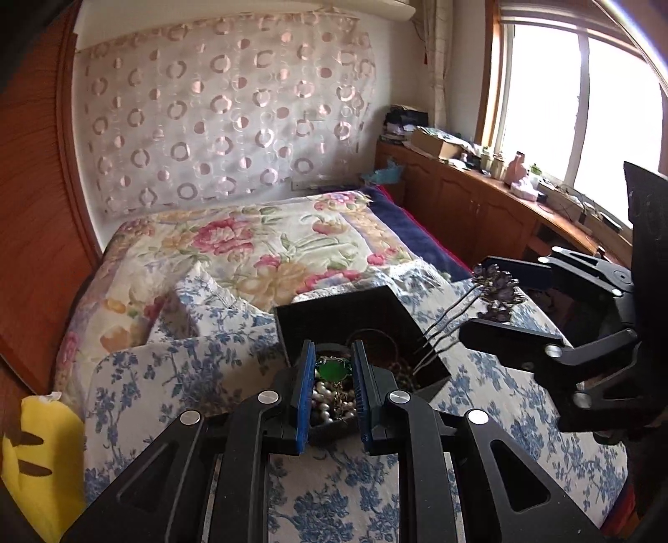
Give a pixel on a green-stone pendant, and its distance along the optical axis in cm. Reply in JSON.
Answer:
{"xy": [332, 370], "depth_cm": 12.0}

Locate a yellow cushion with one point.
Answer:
(38,455)

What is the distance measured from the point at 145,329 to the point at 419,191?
1803 mm

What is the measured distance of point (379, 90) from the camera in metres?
1.67

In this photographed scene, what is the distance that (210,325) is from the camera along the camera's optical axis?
0.56m

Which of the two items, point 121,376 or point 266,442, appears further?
point 121,376

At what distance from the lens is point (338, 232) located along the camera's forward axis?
3.487 ft

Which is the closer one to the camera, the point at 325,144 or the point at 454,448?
the point at 454,448

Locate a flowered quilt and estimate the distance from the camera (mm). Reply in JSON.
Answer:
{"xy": [251, 247], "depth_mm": 943}

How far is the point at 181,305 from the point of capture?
57.7cm

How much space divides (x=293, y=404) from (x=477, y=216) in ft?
5.12

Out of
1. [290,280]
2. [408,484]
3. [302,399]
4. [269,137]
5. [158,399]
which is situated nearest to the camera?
[408,484]

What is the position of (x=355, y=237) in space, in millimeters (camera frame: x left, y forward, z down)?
(-91, 1036, -189)

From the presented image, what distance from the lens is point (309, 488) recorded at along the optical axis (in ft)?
0.54

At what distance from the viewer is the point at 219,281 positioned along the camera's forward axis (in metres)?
0.77

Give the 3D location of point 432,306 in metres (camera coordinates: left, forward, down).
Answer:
(-0.138, 0.341, 0.031)

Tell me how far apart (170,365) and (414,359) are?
267 millimetres

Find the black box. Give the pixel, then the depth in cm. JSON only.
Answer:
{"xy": [363, 309], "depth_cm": 28.2}

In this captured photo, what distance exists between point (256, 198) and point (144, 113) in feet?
3.86

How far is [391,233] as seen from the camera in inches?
43.58

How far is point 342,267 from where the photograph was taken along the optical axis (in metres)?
0.86
